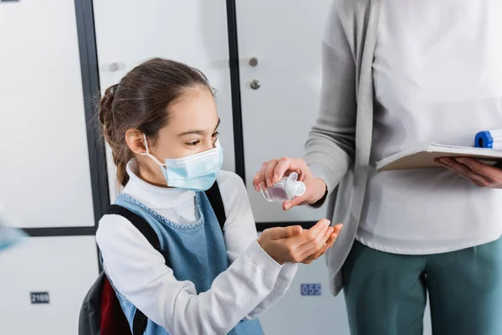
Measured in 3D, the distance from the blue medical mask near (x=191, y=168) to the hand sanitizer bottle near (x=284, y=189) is 0.5 feet.
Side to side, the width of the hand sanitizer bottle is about 0.1 feet.
